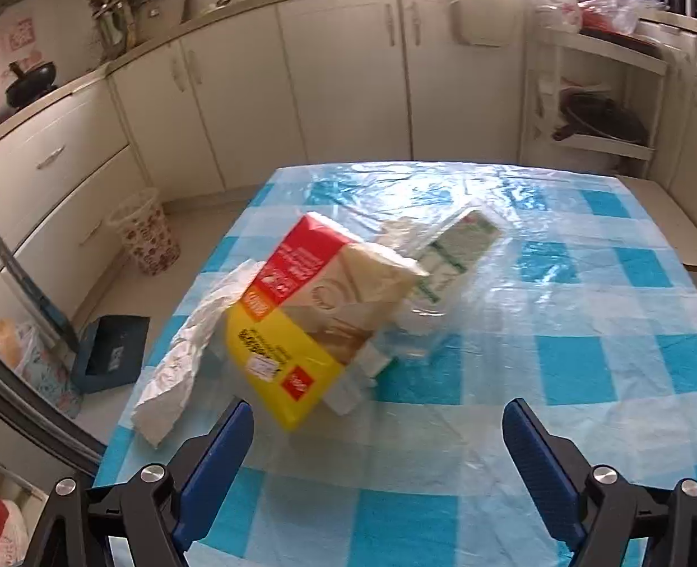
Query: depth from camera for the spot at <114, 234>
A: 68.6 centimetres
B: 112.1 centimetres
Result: B
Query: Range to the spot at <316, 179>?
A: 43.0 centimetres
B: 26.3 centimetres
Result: A
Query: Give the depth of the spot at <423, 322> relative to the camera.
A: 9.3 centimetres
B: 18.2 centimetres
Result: B
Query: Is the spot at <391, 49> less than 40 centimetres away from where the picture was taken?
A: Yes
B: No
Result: B
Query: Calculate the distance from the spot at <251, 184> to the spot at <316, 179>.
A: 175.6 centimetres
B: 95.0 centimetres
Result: B
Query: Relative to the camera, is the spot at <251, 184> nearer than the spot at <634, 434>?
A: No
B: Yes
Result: A
